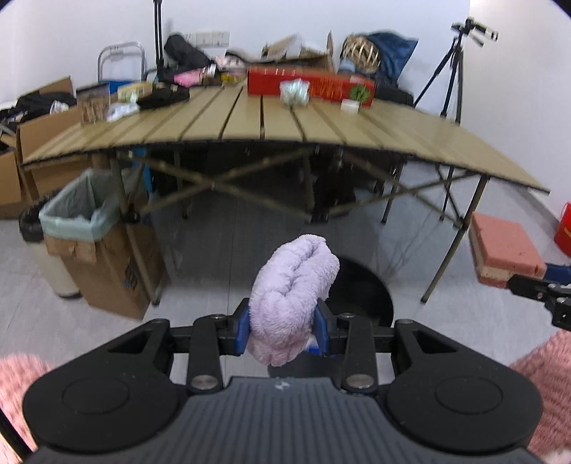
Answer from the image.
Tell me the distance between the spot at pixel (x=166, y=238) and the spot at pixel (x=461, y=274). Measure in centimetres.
113.8 centimetres

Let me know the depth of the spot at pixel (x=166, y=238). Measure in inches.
35.9 inches

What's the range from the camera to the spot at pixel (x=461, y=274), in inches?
34.4 inches

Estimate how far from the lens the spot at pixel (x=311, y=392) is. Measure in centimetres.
5.7 centimetres

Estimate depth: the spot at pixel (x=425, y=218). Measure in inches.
45.6 inches

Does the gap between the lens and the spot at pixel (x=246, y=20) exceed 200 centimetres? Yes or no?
no

